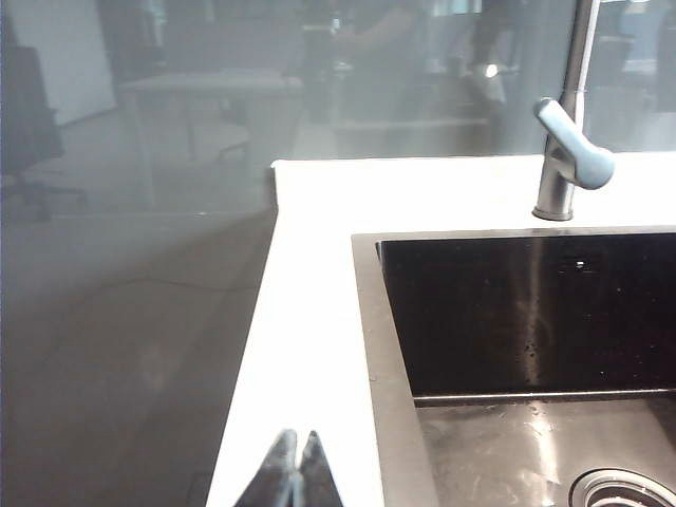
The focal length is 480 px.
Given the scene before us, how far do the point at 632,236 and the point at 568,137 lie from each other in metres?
0.133

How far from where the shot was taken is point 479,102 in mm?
598

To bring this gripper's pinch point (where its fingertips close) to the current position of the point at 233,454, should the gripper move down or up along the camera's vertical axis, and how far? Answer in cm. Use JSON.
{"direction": "down", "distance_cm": 6.2}

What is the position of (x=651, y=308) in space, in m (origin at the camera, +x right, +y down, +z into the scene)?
(0.340, 0.061, 0.539)

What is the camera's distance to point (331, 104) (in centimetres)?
58.9

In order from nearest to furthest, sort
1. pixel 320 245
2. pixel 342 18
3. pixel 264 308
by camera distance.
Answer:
pixel 264 308 < pixel 320 245 < pixel 342 18

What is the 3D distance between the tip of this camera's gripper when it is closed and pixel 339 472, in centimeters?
15.1

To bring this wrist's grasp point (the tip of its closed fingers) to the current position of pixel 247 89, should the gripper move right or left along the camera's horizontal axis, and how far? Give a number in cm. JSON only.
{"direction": "left", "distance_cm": 11.0}

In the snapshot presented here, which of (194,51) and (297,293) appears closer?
(297,293)

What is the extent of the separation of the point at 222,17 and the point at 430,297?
39.2 centimetres

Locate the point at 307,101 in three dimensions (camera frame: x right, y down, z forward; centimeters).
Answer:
(-4.8, -18.7, 58.7)

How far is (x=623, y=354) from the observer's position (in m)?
0.560

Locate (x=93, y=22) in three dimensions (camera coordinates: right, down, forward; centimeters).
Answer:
(-28.4, -26.0, 53.9)

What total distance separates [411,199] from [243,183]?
0.714ft

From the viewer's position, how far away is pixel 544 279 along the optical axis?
52.2 centimetres

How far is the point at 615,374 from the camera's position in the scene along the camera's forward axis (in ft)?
1.870

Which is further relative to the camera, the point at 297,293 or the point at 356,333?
the point at 297,293

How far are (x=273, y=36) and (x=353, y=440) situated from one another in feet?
1.549

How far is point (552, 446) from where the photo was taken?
51.4 centimetres

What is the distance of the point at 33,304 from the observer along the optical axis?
66.9 cm

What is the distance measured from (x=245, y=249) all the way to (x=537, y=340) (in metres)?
0.386

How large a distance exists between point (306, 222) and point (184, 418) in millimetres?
417

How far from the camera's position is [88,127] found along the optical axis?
0.582 m

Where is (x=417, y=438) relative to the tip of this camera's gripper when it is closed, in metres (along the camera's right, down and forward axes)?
(0.046, 0.058, 0.155)

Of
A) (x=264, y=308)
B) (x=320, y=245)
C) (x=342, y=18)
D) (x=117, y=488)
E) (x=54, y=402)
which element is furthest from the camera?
(x=117, y=488)

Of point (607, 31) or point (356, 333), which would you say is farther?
point (607, 31)

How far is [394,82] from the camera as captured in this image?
1.913ft
